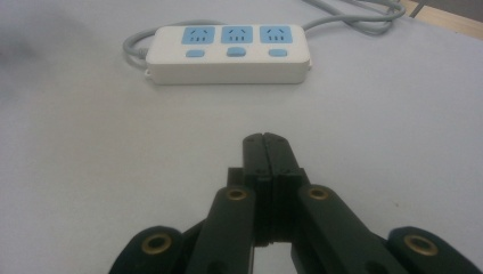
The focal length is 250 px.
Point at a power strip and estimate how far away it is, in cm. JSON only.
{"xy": [248, 54], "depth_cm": 25.0}
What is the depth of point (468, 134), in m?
0.222
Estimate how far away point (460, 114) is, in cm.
23.5
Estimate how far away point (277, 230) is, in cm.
8.0
